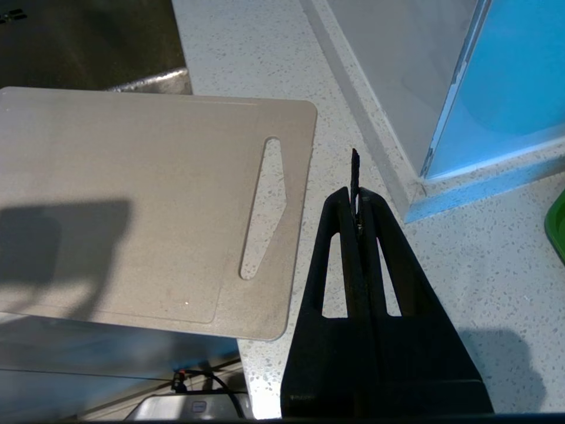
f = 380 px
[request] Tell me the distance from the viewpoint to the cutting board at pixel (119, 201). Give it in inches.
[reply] approximately 15.4 inches
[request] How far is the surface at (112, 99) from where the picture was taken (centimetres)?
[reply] approximately 44.9 centimetres
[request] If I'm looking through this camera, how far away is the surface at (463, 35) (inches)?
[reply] approximately 7.6 inches
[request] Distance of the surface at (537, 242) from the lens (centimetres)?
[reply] approximately 32.4 centimetres
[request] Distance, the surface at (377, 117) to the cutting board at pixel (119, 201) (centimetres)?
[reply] approximately 26.4 centimetres
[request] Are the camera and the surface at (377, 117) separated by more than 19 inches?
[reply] no
